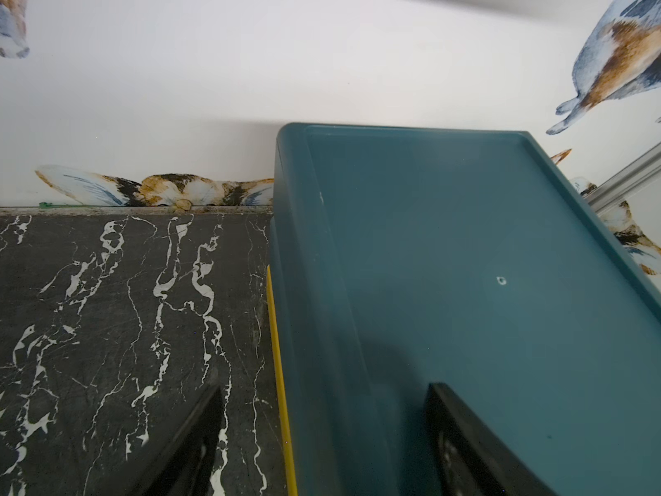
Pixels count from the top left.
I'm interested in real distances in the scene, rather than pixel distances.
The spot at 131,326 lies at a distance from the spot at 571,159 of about 68.6 centimeters.
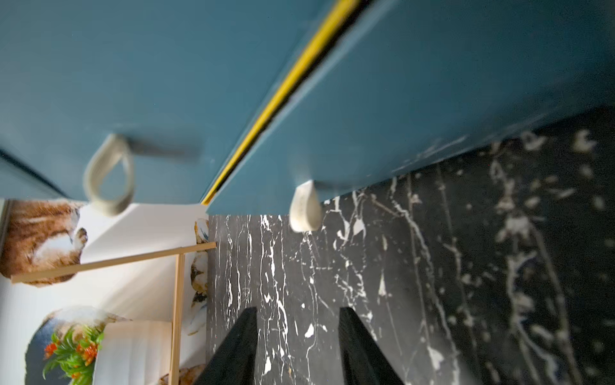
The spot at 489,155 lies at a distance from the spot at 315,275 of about 12.5 centimeters.
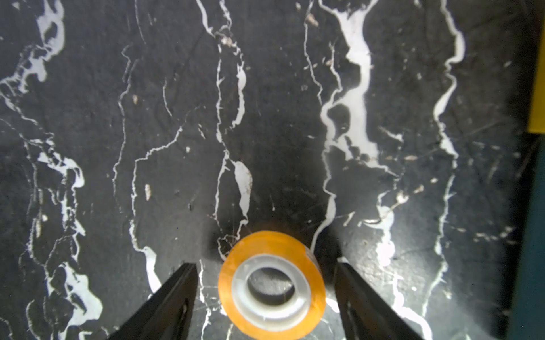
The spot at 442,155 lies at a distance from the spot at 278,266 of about 7.4 centimeters.
